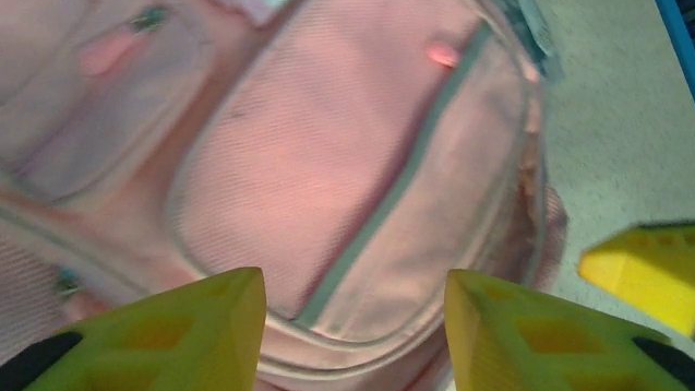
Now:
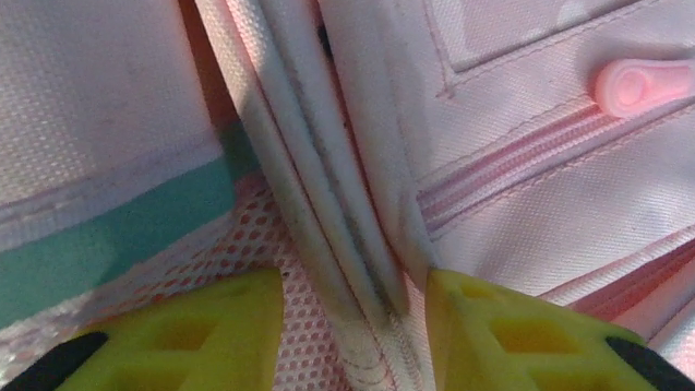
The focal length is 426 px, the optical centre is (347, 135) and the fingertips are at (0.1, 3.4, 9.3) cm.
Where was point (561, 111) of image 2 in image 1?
[79, 90]
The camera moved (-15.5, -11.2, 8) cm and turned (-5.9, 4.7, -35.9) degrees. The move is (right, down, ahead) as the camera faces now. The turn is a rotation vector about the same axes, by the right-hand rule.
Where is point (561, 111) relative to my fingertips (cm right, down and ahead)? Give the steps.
In image 1: (79, 90)
Lens distortion: small
Without the rotation = (79, 90) rotated by (5.9, -4.7, 35.9) degrees = (119, -131)
Shift in x = 119 - 561 = -442 px
Pixels from centre = 119 - 347 = -228 px
Depth = (focal length * move right - pixels from centre * move ahead) / shift = (426 * (-15.5) - (-228) * 8) / (-442) = (-6603 - (-1824)) / (-442) = -4779 / (-442) = 10.8 cm
Right of the camera = (x - centre x) * depth / focal length = (561 - 347) * 10.8 / 426 = 5.4 cm
Down from the camera = (y - centre y) * depth / focal length = (111 - 135) * 10.8 / 426 = -0.6 cm
Offset = (right, down, depth) - fingertips = (5.4, -0.6, 10.8) - (0.1, 3.4, 9.3) = (5.3, -4.0, 1.5) cm
Between the fingers? no
